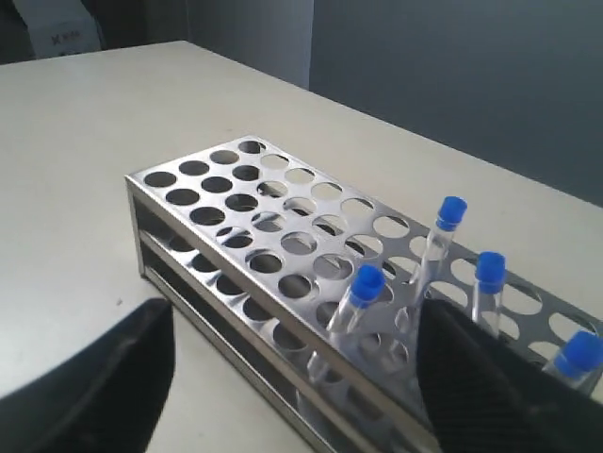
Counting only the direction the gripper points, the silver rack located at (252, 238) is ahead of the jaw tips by 0.140 meters.
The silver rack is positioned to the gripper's left.
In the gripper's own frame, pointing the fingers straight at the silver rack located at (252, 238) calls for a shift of 0.025 meters left and 0.037 meters down.
